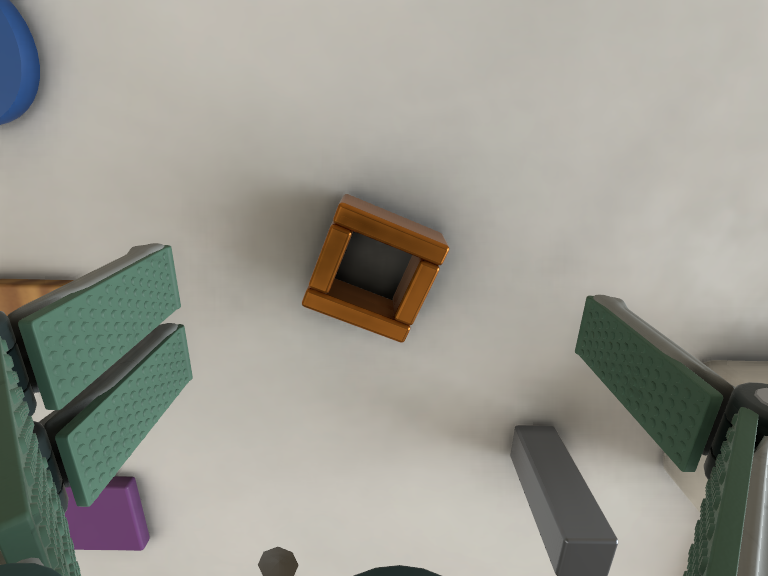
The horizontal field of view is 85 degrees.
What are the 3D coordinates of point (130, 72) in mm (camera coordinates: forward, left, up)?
(181, 109, 92)

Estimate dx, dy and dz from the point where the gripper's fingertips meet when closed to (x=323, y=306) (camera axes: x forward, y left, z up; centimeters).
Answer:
(1.8, 2.7, 0.5)

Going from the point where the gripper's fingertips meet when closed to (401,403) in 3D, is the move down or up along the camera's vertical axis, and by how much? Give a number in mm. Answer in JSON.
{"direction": "down", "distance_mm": 54}

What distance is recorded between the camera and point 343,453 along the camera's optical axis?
0.258m

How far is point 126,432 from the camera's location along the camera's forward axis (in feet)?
0.452

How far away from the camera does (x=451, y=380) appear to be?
0.783 feet

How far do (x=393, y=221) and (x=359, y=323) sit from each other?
50mm

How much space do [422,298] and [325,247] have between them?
0.049 m

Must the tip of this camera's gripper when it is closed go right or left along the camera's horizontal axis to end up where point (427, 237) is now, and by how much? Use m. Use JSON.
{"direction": "right", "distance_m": 0.019}

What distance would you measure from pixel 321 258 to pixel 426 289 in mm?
49

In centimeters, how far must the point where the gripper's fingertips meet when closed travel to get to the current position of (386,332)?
2.4

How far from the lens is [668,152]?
19.4 cm

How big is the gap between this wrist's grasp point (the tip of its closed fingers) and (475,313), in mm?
69

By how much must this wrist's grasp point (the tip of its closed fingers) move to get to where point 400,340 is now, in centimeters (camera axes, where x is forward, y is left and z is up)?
(2.5, -0.8, -1.2)

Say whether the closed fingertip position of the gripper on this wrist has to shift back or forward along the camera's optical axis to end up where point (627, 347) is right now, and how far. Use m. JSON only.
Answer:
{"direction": "back", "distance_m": 0.032}

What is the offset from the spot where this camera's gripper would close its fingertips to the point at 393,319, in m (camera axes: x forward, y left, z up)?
(0.022, -0.005, -0.002)

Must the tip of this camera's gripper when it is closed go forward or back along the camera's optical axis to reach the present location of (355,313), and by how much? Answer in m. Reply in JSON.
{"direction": "forward", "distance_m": 0.019}

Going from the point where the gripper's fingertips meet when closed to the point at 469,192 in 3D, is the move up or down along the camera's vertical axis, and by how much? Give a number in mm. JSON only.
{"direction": "up", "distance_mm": 58}

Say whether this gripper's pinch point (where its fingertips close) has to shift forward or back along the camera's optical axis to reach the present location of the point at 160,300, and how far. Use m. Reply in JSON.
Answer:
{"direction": "back", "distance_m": 0.018}

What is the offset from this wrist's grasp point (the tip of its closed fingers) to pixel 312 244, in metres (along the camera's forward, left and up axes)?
(0.034, 0.035, 0.035)
